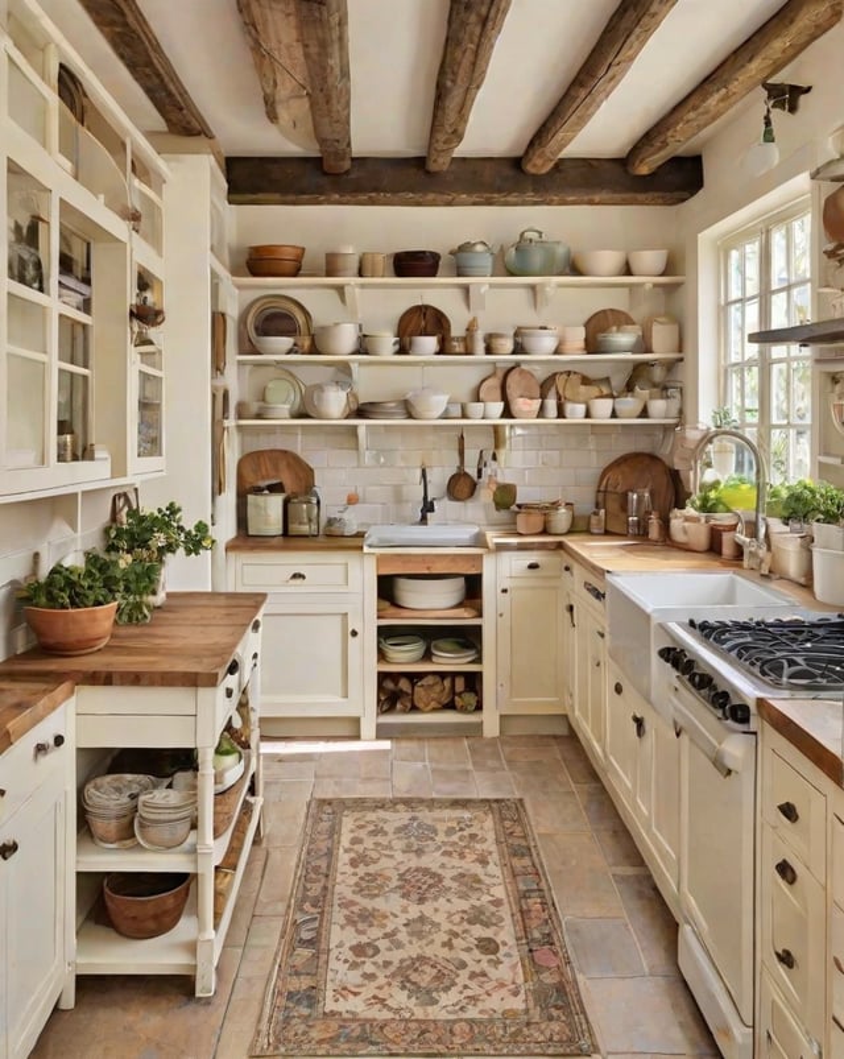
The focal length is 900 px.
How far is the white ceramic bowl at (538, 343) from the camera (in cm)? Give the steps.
Endpoints: (518, 341), (559, 341)
True size ~ 20.7 cm
Size in pixels = 559 - 518 = 41 px
Depth = focal length * true size / size in pixels = 900 * 20.7 / 41 = 454.4 cm
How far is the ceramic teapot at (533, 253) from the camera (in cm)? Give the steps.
Endpoints: (504, 253), (570, 252)
True size ~ 33.0 cm
Size in pixels = sqrt((570 - 504)**2 + (253 - 252)**2) = 66 px
Depth = focal length * true size / size in pixels = 900 * 33.0 / 66 = 450.0 cm
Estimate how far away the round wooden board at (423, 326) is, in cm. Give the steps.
Endpoints: (396, 328), (451, 328)
True size ~ 28.8 cm
Size in pixels = 451 - 396 = 55 px
Depth = focal length * true size / size in pixels = 900 * 28.8 / 55 = 471.3 cm
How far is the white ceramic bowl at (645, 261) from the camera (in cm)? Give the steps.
Endpoints: (627, 263), (667, 263)
True size ~ 20.1 cm
Size in pixels = 667 - 627 = 40 px
Depth = focal length * true size / size in pixels = 900 * 20.1 / 40 = 452.2 cm
